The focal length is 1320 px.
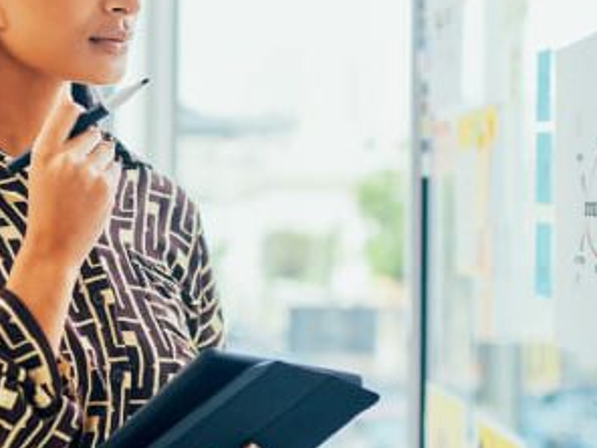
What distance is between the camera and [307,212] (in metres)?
2.42

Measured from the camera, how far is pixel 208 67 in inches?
90.7

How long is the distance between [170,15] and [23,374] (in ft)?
4.32

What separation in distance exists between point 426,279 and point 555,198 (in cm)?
50

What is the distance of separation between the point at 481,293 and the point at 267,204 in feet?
3.15

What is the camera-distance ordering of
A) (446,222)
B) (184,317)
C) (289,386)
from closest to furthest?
(289,386)
(184,317)
(446,222)

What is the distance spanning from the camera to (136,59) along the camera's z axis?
2249 millimetres

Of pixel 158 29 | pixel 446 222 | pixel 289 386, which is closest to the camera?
pixel 289 386

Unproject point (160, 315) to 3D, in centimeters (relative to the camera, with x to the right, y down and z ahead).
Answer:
(-13, 8, 120)

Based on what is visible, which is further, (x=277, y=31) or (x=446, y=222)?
(x=277, y=31)

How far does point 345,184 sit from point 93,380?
133 centimetres

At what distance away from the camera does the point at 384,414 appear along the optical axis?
8.46ft

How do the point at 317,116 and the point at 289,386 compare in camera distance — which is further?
the point at 317,116

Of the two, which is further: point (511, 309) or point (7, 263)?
point (511, 309)

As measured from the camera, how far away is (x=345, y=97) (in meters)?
2.38

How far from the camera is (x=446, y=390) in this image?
1613 millimetres

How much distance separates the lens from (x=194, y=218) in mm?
1315

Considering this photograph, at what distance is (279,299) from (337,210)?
0.66 ft

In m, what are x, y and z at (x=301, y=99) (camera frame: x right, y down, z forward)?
(0.01, -0.22, 2.37)

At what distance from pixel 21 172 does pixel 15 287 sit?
17 centimetres

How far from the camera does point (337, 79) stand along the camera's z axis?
7.77ft

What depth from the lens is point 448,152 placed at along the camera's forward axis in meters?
1.58

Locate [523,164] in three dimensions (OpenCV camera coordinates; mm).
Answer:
(224, -59, 1316)
